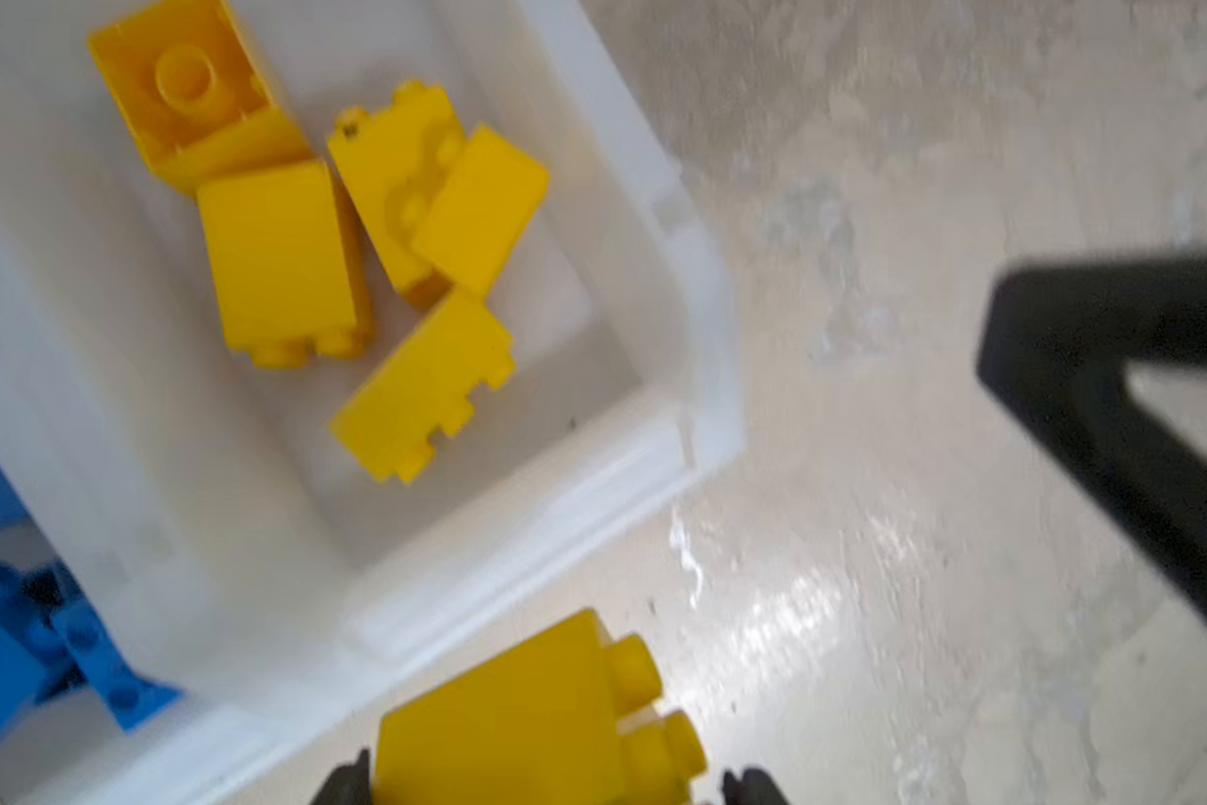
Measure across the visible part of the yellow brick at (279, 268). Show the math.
Real size: about 3.4 cm
Endpoints: (214, 280), (361, 253)
Size in the image = sqrt((361 - 214)^2 + (280 - 253)^2) = 149 px
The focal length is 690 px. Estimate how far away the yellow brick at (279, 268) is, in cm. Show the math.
Distance from the camera = focal length * real size / size in the image = 690 * 3.4 / 149 = 15.7 cm
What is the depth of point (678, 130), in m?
0.203
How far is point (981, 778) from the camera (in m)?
0.218
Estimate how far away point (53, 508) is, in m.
0.120
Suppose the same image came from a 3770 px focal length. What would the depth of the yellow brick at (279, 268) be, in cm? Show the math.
Distance from the camera = focal length * real size / size in the image = 3770 * 3.4 / 149 = 86.0 cm
